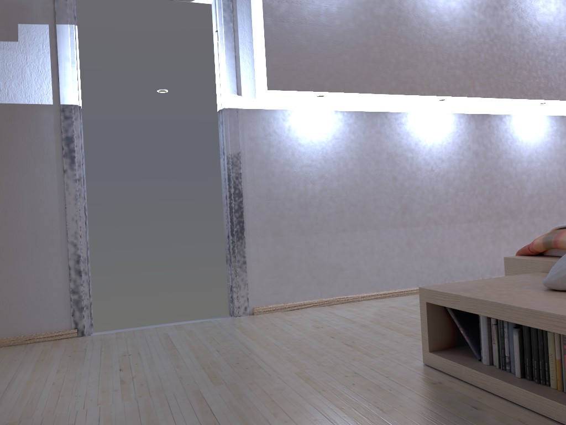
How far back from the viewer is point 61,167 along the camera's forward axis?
2746mm

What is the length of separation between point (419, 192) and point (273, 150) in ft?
3.74

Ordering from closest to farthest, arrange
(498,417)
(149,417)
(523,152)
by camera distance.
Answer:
1. (498,417)
2. (149,417)
3. (523,152)

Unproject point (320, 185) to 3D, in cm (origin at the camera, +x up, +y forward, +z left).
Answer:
(18, 329, -25)

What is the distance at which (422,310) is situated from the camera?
1.93 m

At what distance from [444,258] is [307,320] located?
133cm

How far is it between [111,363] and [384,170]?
217 centimetres

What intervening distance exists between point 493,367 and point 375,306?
148 centimetres

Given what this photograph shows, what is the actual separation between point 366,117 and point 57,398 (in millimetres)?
2539

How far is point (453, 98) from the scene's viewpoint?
11.3 ft

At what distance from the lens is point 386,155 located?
3.47 m

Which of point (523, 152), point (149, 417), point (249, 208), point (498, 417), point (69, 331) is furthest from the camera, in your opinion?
point (523, 152)

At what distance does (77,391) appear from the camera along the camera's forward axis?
1.85m

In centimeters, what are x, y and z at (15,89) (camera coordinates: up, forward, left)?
(67, 268, 146)

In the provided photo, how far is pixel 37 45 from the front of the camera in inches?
107

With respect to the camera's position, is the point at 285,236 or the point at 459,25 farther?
the point at 459,25

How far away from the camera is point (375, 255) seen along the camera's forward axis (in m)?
3.42

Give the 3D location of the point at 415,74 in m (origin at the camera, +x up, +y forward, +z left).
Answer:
(0.93, 3.30, -0.90)

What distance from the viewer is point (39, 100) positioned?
2.72 m

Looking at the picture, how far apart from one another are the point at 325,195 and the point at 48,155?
66.9 inches

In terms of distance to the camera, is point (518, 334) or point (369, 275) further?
point (369, 275)

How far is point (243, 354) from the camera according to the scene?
7.27ft

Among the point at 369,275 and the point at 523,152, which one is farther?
the point at 523,152
